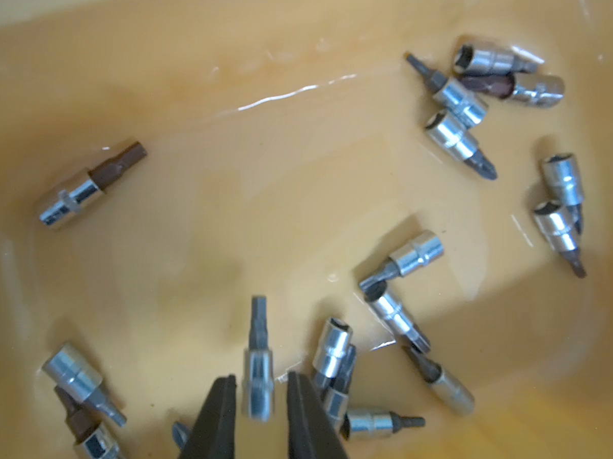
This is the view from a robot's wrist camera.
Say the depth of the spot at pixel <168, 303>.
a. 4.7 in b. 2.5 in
a. 4.7 in
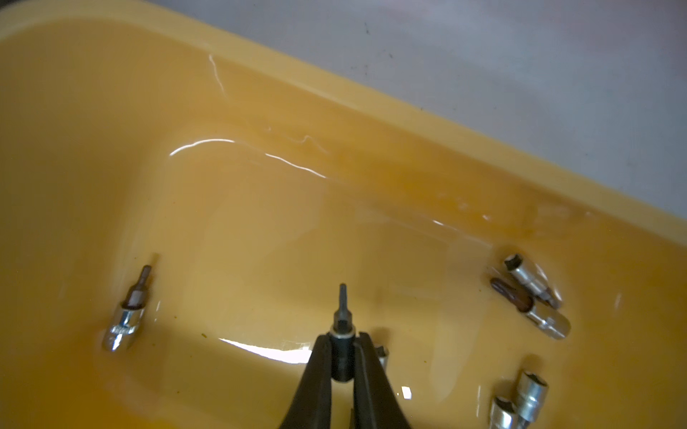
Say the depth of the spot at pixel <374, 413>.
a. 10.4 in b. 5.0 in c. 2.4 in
c. 2.4 in
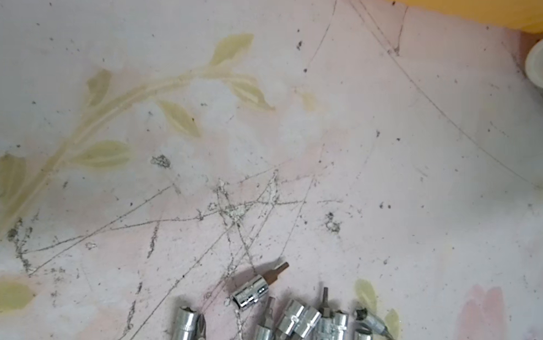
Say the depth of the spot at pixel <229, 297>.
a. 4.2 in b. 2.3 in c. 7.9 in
c. 7.9 in
